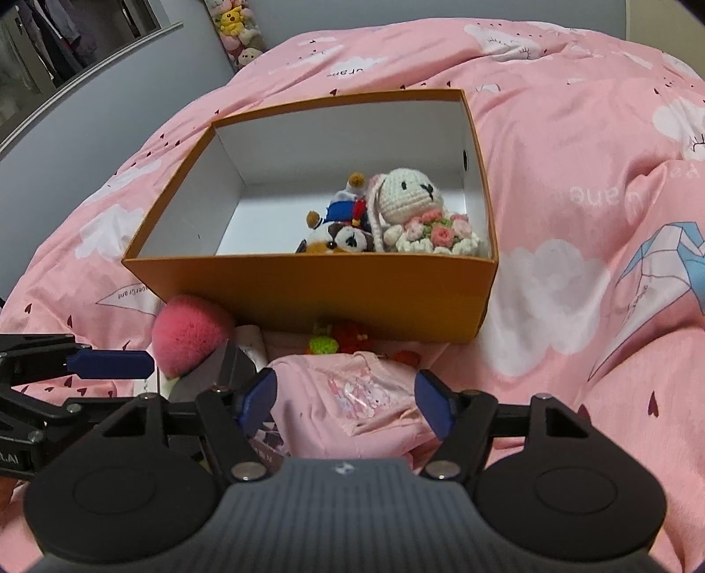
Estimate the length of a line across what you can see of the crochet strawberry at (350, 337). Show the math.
True size ≈ 2.9 cm
Endpoints: (332, 337), (368, 337)
Size in pixels = 368 − 332 = 36 px
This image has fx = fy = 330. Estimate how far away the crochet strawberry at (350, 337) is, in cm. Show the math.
Distance from the camera = focal length × true size / size in pixels = 330 × 2.9 / 36 = 26.6 cm
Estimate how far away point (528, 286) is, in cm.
24.7
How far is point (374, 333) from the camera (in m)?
0.27
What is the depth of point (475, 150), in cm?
22.5
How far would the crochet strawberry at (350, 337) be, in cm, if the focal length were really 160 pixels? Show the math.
Distance from the camera = focal length × true size / size in pixels = 160 × 2.9 / 36 = 12.9 cm
